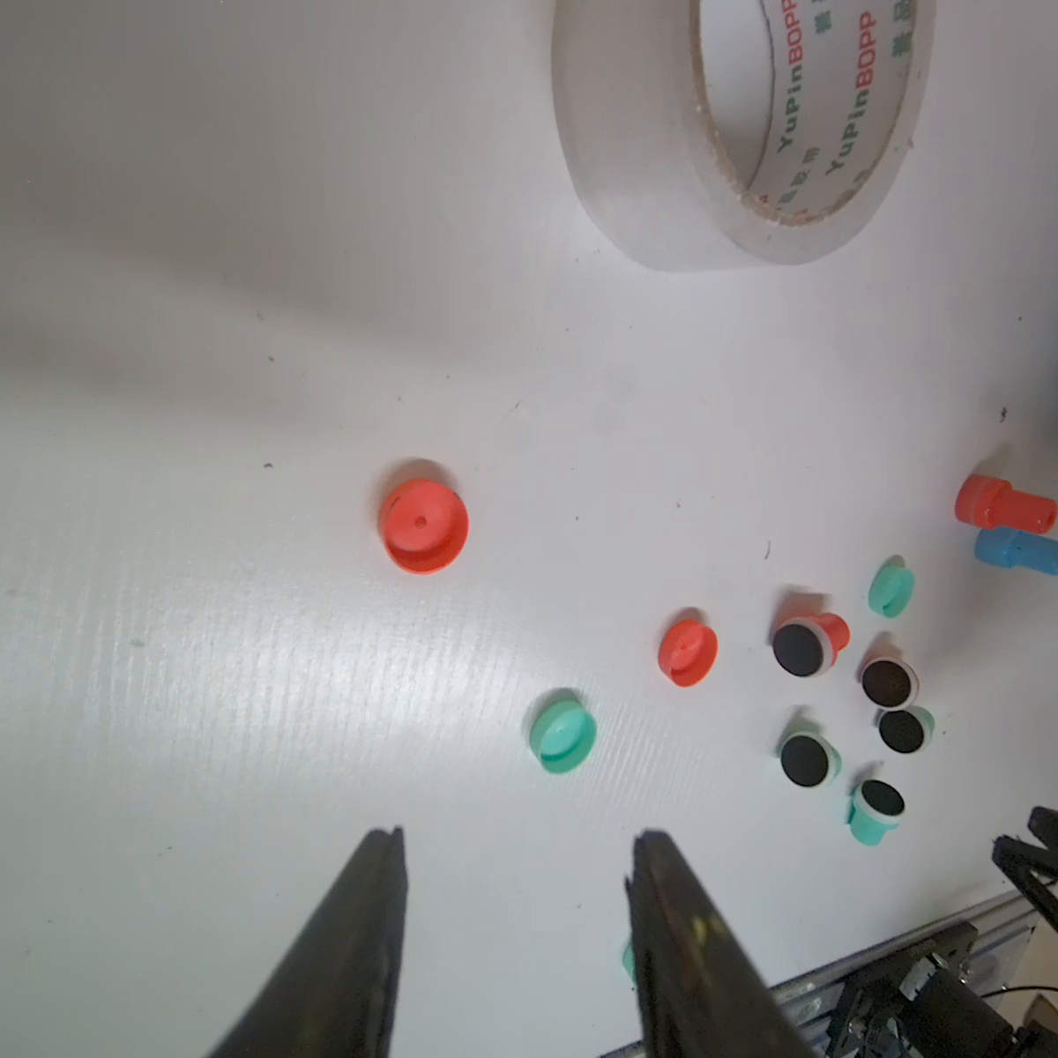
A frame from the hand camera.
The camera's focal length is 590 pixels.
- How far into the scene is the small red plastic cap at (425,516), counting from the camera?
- Approximately 178mm
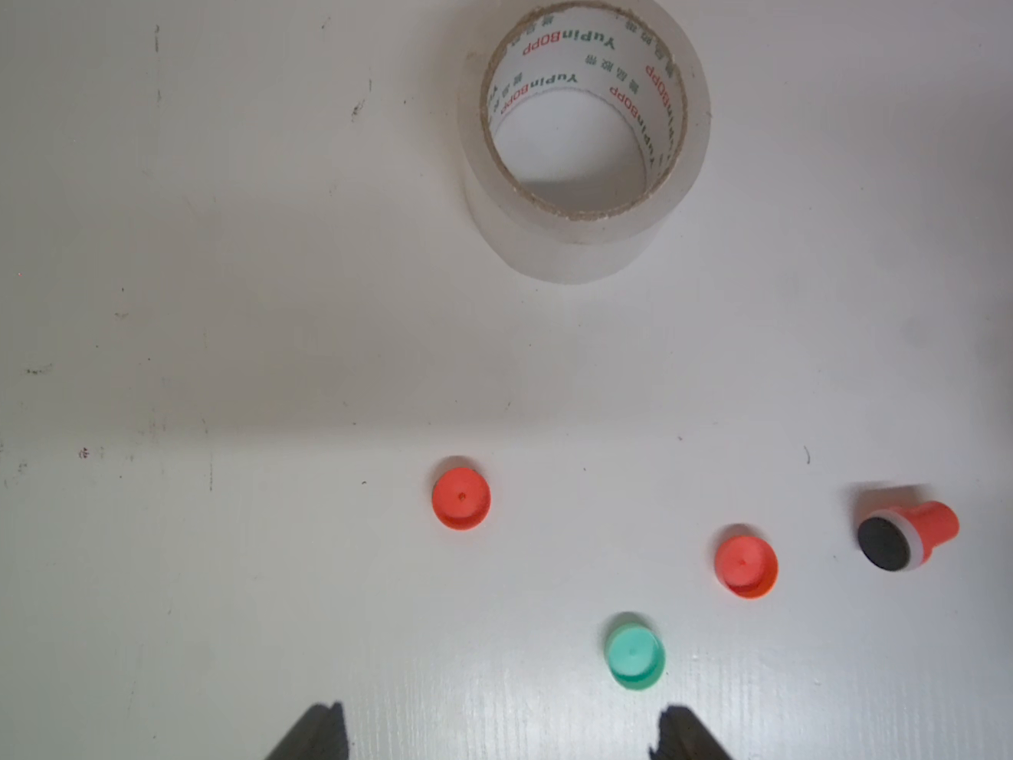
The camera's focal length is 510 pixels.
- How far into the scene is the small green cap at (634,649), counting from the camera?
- Approximately 234mm
